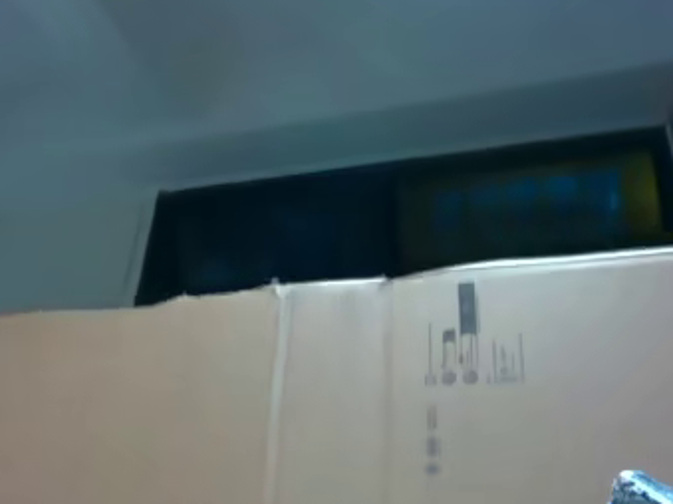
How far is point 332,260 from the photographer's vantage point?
94.21 inches

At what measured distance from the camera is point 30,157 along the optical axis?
258.4 cm

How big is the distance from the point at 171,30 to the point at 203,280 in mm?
958

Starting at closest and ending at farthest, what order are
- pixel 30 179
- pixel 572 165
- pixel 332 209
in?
pixel 572 165 < pixel 332 209 < pixel 30 179

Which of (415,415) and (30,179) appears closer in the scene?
(415,415)

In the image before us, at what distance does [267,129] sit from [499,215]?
898mm

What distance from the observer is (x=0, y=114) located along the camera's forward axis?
2365 mm

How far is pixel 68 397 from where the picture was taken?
884mm

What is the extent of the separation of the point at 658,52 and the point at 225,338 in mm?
1821

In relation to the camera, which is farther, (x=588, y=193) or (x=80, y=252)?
(x=80, y=252)

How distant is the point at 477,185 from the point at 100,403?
71.27 inches

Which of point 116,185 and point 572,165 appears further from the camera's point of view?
point 116,185

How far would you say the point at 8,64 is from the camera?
7.050 ft

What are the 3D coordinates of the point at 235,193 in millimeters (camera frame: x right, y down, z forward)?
(-427, -243, 2678)

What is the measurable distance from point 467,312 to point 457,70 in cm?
154.8

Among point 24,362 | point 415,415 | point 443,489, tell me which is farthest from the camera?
point 24,362

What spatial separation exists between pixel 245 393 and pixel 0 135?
84.96 inches

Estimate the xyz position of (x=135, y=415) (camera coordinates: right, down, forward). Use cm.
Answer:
(-26.8, 21.9, 83.5)

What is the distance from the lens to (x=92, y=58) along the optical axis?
2126mm

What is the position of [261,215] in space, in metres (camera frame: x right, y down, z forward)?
(-0.308, -0.147, 2.589)

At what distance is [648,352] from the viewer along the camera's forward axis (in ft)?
2.23

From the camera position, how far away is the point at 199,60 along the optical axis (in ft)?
6.97

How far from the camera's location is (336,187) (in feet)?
8.35
